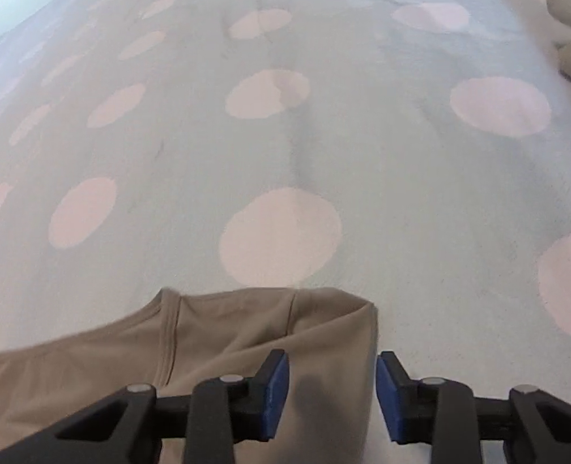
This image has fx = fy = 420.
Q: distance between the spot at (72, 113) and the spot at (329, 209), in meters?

0.372 meters

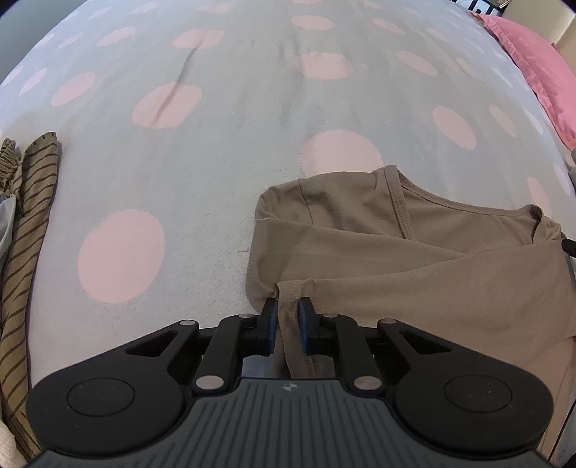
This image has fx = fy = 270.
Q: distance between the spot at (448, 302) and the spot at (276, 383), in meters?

0.167 meters

